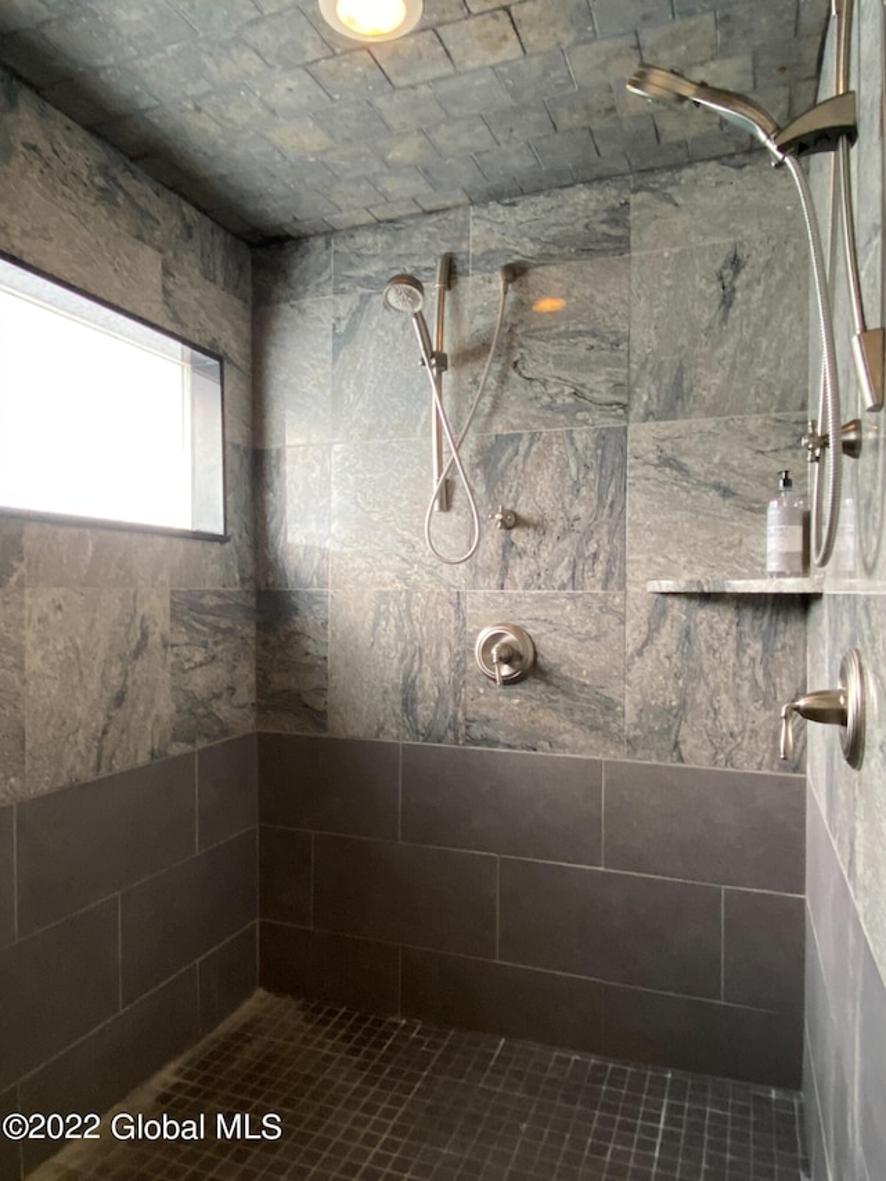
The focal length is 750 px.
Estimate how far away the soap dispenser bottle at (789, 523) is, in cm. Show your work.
Edge pixels: (787, 469), (786, 577)
True span ≈ 24.1 cm
Apparent span = √((787 − 786)² + (577 − 469)²) = 108 px
Depth = focal length × true span ÷ apparent span = 750 × 24.1 ÷ 108 = 167.4 cm
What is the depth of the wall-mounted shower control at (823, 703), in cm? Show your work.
Edge pixels: (853, 649), (853, 769)
True span ≈ 17.1 cm
Apparent span = 769 − 649 = 120 px
Depth = focal length × true span ÷ apparent span = 750 × 17.1 ÷ 120 = 106.9 cm
